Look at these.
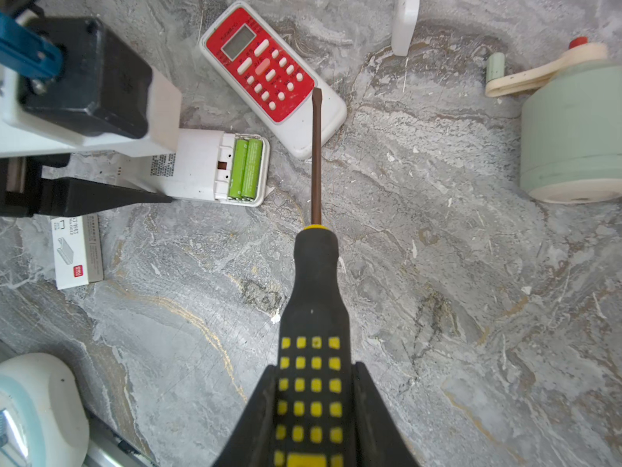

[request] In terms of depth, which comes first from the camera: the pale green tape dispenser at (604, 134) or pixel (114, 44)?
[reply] pixel (114, 44)
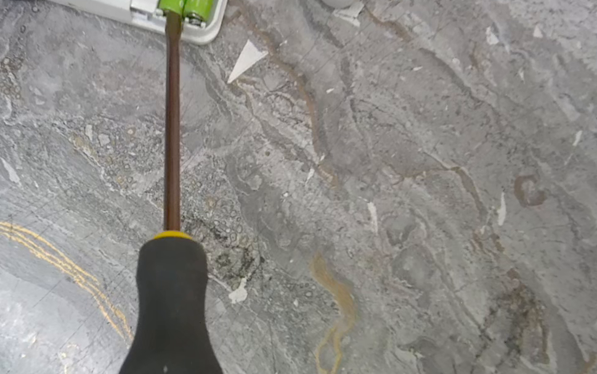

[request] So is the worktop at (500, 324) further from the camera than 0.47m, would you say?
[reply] no
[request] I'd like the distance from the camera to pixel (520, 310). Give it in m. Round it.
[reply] approx. 0.21m
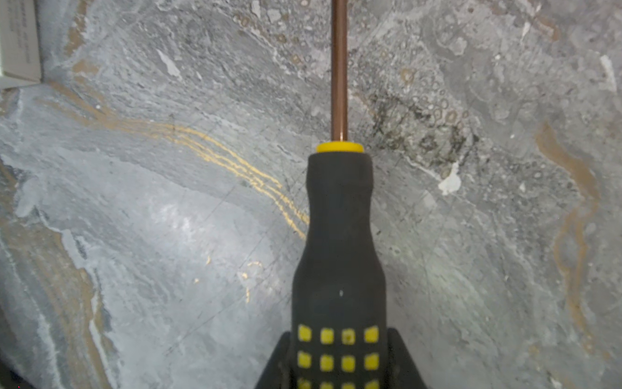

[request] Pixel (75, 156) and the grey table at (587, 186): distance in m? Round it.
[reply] approx. 0.19m
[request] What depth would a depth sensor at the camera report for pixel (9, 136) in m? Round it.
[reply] approx. 0.13m
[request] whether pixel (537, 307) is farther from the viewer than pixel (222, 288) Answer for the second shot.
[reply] yes
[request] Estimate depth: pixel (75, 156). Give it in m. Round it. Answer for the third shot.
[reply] approx. 0.13m
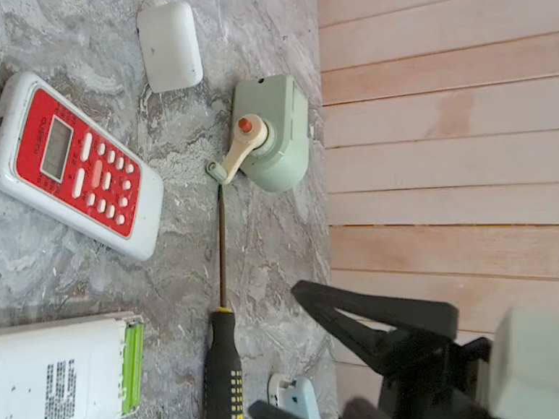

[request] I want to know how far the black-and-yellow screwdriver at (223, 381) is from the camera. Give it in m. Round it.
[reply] approx. 0.38m
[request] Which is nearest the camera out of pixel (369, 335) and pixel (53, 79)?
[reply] pixel (53, 79)
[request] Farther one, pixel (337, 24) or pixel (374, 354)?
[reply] pixel (337, 24)
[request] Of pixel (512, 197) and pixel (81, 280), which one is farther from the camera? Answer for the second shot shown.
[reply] pixel (512, 197)
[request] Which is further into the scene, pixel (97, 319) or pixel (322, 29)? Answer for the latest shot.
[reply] pixel (322, 29)
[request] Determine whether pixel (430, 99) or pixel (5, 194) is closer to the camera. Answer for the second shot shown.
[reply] pixel (5, 194)
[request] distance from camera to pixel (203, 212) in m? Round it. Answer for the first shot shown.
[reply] approx. 0.22m
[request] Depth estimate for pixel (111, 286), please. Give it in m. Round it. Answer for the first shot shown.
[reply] approx. 0.23m
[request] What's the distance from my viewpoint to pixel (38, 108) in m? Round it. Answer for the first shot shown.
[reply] approx. 0.09m
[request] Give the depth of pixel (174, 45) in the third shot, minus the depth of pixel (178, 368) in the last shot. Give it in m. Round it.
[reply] -0.24m
